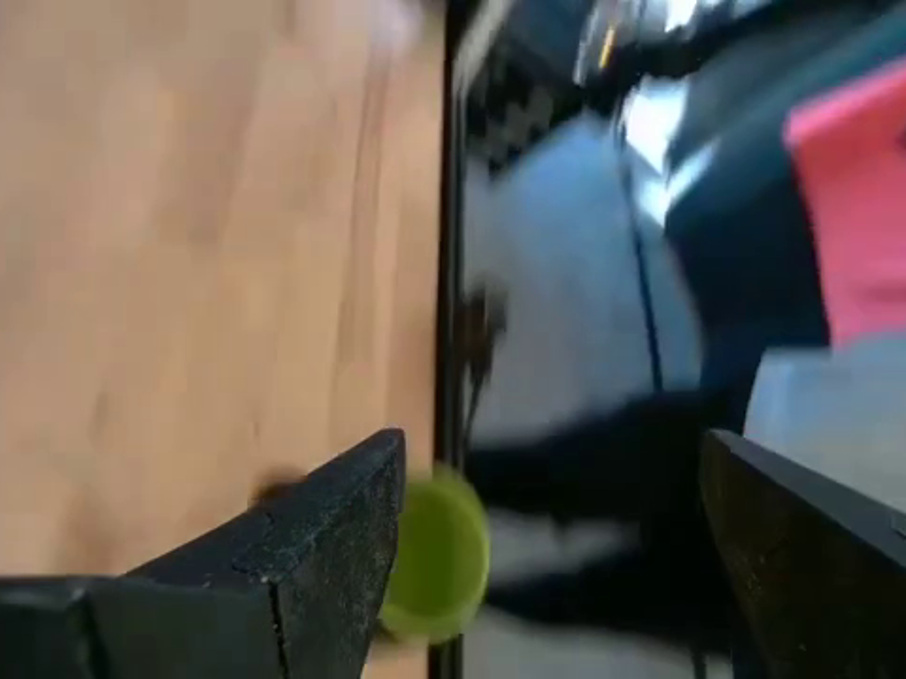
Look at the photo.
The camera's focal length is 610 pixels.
The TCP must translate sideways to align with the green mug at (440,566), by 0.044 meters left.
Judging by the wrist camera, the tool tip reaches alignment with the green mug at (440,566) by moving down.
The gripper's remaining advance to be level with the green mug at (440,566) is 0.209 meters.
